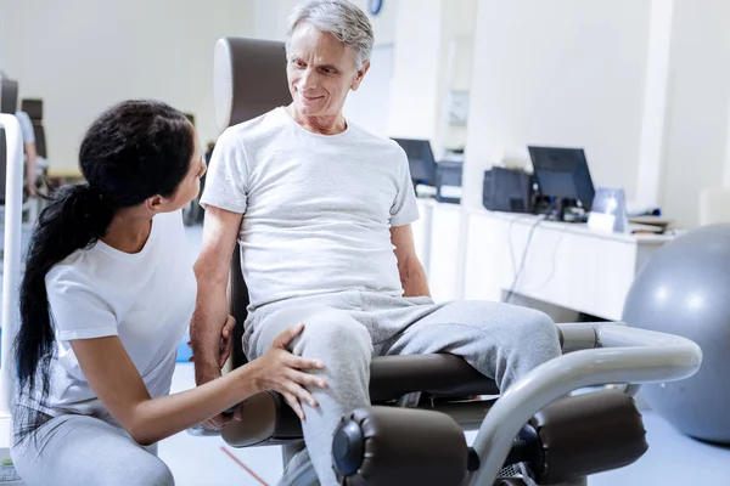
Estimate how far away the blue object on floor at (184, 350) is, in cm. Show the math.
Opposite edges: (185, 333), (184, 362)
True span ≈ 11.8 cm
Span in the image = √((185 − 184)² + (362 − 333)²) = 29 px
Focal length ≈ 940 px
Depth = focal length × true span / span in the image = 940 × 11.8 / 29 = 382.5 cm
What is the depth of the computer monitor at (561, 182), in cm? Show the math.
Opposite edges: (543, 146), (562, 219)
True span ≈ 32.6 cm
Span in the image = √((562 − 543)² + (219 − 146)²) = 75 px
Depth = focal length × true span / span in the image = 940 × 32.6 / 75 = 408.6 cm
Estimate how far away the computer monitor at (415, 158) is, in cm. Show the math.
Opposite edges: (410, 139), (432, 186)
True span ≈ 26.5 cm
Span in the image = √((432 − 410)² + (186 − 139)²) = 52 px
Depth = focal length × true span / span in the image = 940 × 26.5 / 52 = 479.0 cm
